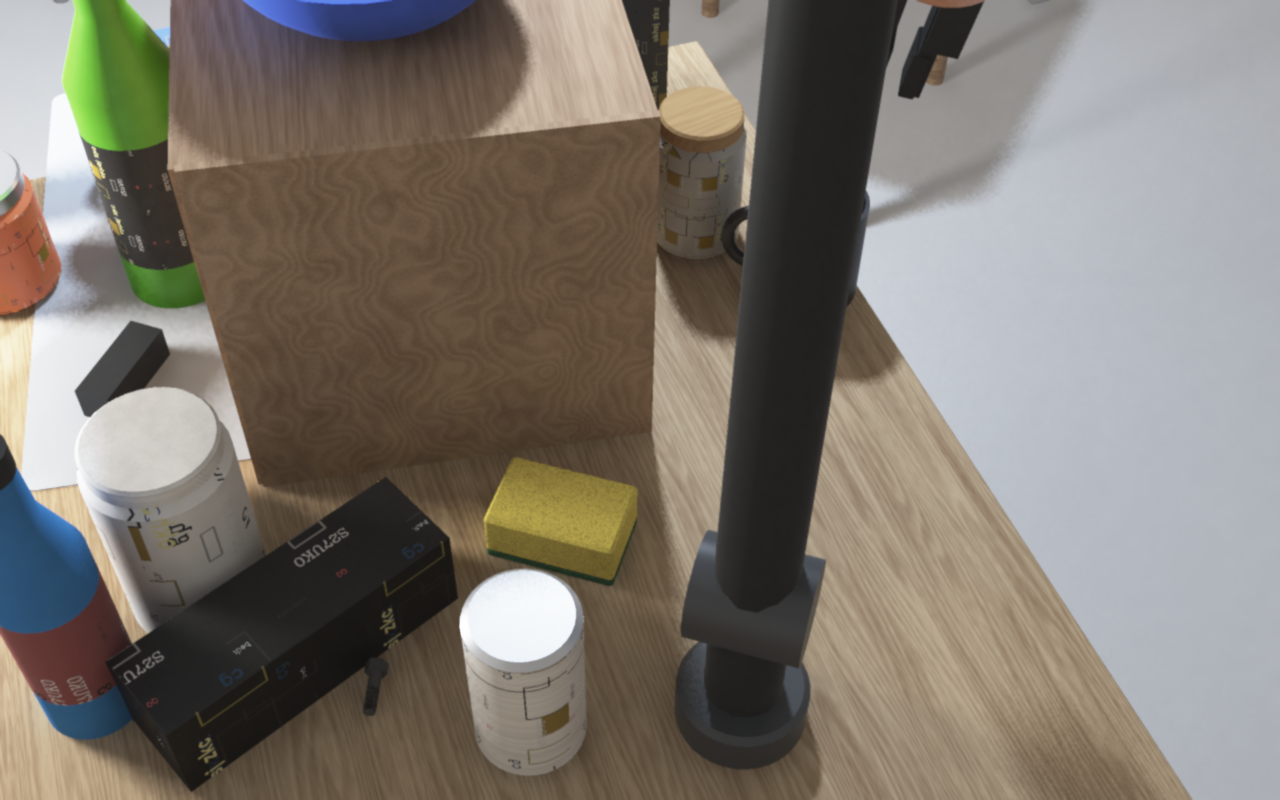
Query: What distance is the box at (285, 631) from the camera at? In centimeters, please. Reply in plain English.
Result: Measured from the camera, the box at (285, 631) is 86.1 cm away.
Query: gripper aperture needed for the box at (285, 631)? In centimeters, please. Reply in plain English.
Result: The real-world width of the box at (285, 631) is close to 8.9 cm.
Query: What's the depth of the block at (123, 367) in this frame? In centimeters, please. Reply in plain English.
Result: The camera sees the block at (123, 367) at a depth of 104.8 cm.
Query: So how long's the box at (285, 631)? In centimeters, please. Reply in plain English.
Result: From one end to the other, the box at (285, 631) is roughly 20.2 cm.
